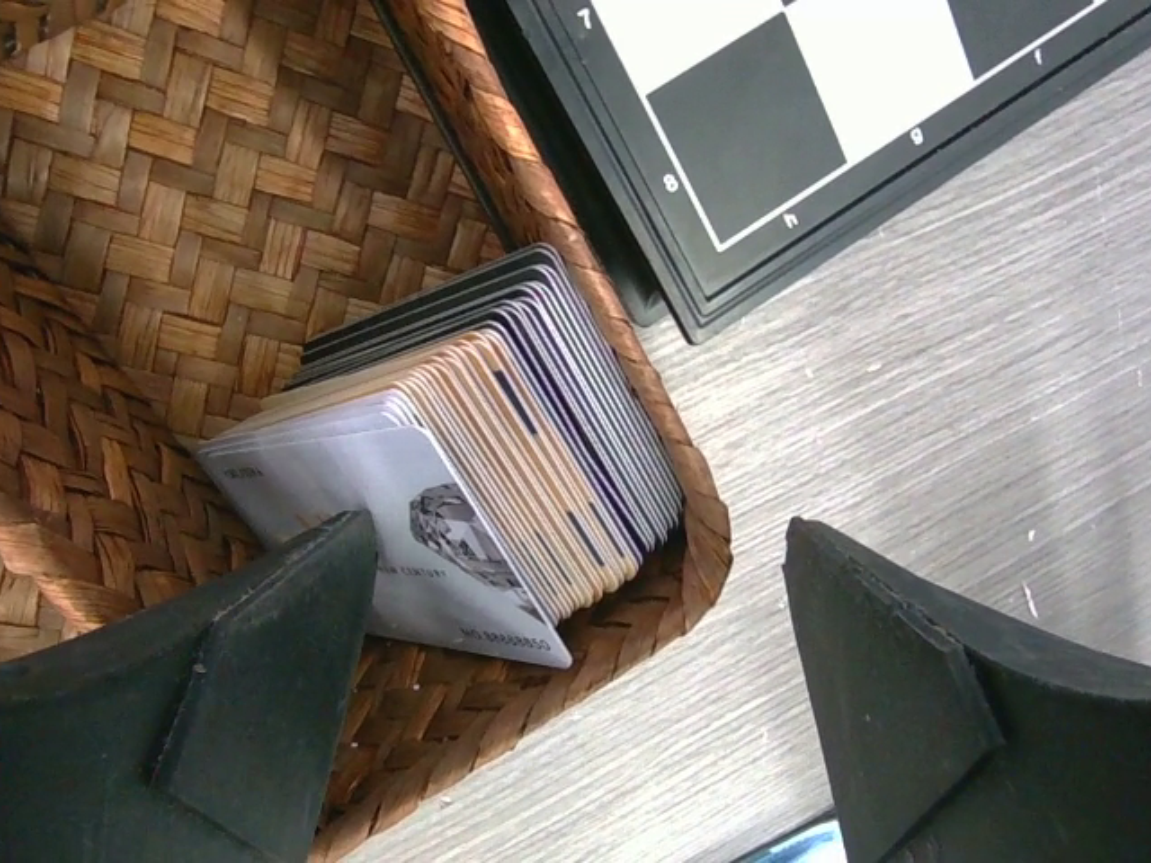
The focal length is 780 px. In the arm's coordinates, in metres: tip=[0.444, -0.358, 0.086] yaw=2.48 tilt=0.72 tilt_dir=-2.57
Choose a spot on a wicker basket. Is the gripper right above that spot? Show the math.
Wicker basket: pixel (139, 198)
Where the gripper would land: (574, 529)
Gap right in the image ≈ -0.082 m
Gap up in the image ≈ 0.064 m
Image right, in the arm's axes = (cos(yaw), sin(yaw)) = (cos(2.48), sin(2.48)) = (-0.789, 0.614)
Image up, in the arm's axes = (-sin(yaw), cos(yaw)) = (-0.614, -0.789)
Move = gap right · image right + gap up · image up = -0.082 · (-0.789, 0.614) + 0.064 · (-0.614, -0.789) = (0.025, -0.101) m
New position = tip + move = (0.444, -0.358) + (0.025, -0.101) = (0.469, -0.459) m
Distance to move = √(0.025² + (-0.101)²) = 0.104 m
Lined up (within 0.02 m)? 0.104 ≥ 0.02, so no
